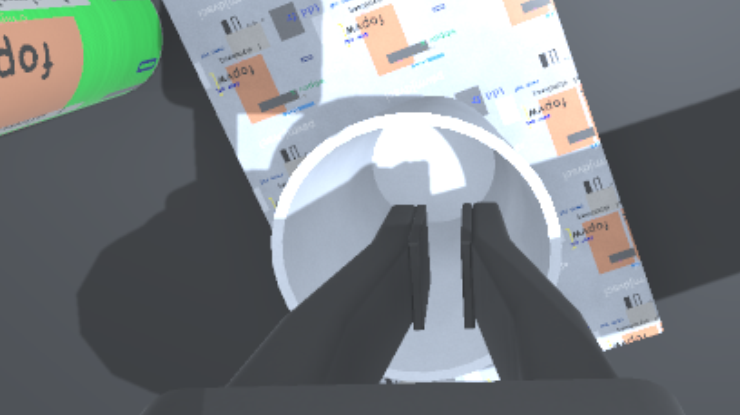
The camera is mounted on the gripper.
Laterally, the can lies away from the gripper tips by 11.8 cm to the left.
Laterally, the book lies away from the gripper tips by 1.6 cm to the left.
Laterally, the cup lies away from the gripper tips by 1.7 cm to the left.
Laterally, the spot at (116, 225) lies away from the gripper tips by 15.0 cm to the left.
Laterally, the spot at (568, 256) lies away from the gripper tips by 4.6 cm to the right.
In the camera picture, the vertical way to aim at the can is up.
